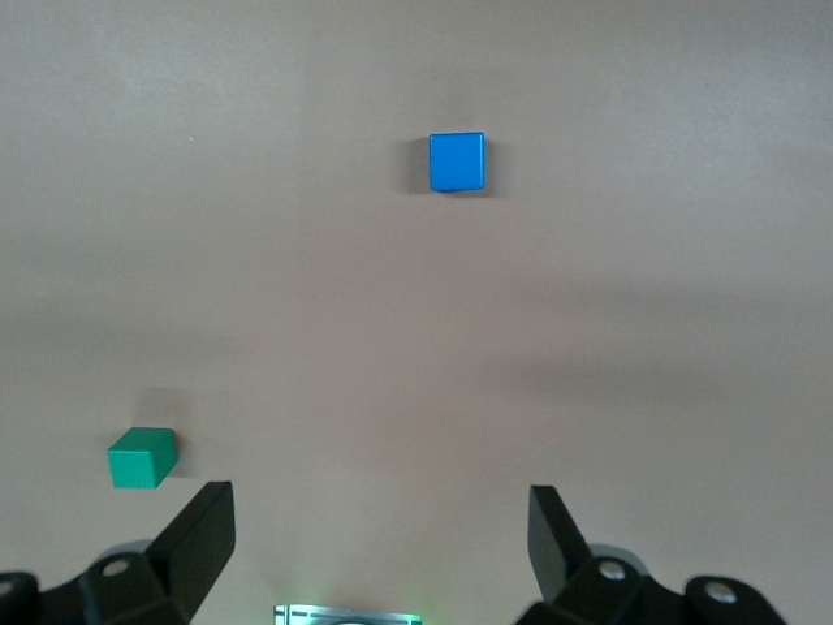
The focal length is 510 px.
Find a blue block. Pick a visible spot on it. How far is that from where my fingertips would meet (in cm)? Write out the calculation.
Where the fingertips would meet: pixel (386, 498), depth ≈ 16.4 cm
Blue block: pixel (456, 152), depth ≈ 44.9 cm
Forward = object depth − fingertip depth = 44.9 − 16.4 = 28.5 cm
Right of the fingertips ≈ 4.3 cm
Down from the fingertips ≈ -20.4 cm
Total distance = √(forward² + right² + down²) = √(28.5² + 4.3² + (-20.4)²) = 35.3 cm
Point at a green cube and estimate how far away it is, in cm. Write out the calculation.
Pixel: (143, 456)
Edges: (142, 427), (142, 487)
Size in pixels = 487 − 427 = 60 px
True size ≈ 6.8 cm
Distance = focal length × true size ÷ size in pixels = 510 × 6.8 ÷ 60 = 57.8 cm
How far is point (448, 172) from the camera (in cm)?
45.4
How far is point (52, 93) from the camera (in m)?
0.483
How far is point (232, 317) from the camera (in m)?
0.549
